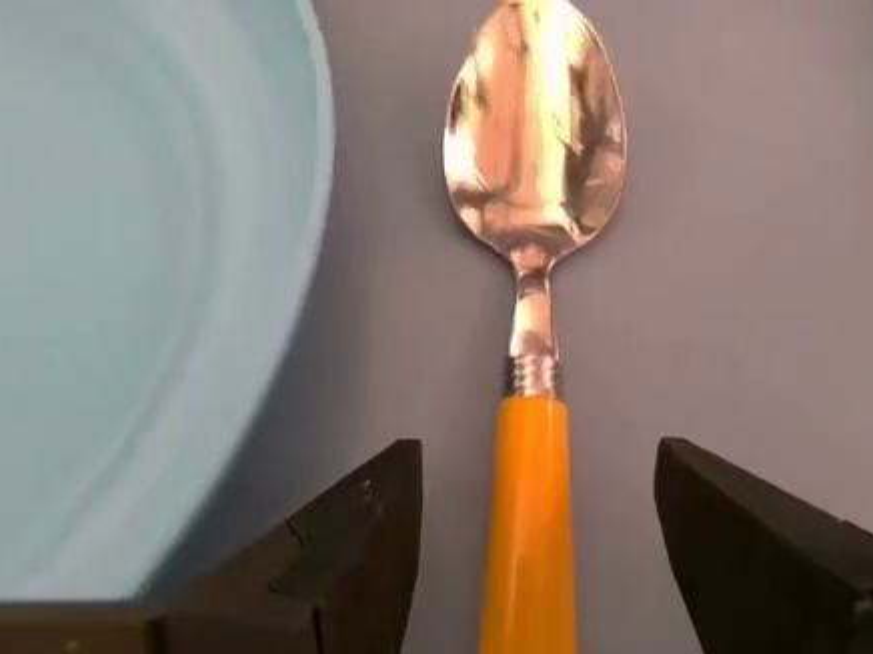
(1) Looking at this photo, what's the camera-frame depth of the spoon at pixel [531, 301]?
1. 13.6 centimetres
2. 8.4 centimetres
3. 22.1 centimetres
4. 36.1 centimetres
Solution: 1
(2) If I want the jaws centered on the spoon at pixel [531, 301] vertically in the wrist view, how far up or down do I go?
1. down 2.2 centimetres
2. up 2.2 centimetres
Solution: 2
